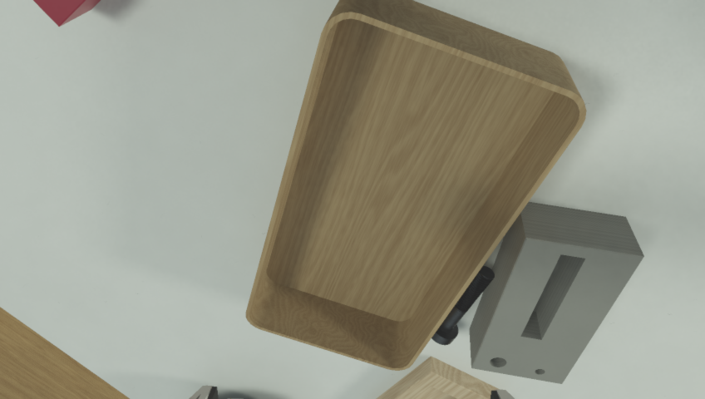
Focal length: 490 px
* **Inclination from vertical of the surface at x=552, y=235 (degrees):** 0
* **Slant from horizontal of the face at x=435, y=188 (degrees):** 0
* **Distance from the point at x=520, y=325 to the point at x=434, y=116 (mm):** 127
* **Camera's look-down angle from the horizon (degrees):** 51
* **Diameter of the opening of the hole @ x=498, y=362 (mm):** 10
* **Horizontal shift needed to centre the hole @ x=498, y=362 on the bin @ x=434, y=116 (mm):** 122
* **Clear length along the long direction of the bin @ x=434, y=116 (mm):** 191
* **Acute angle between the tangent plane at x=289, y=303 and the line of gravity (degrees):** 0
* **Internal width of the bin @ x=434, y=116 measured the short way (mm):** 99
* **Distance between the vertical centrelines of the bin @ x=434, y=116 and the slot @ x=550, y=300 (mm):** 98
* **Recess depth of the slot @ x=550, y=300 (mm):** 20
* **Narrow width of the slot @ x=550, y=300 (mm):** 12
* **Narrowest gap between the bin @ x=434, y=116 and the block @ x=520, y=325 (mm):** 14
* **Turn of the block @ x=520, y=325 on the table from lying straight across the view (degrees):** 85
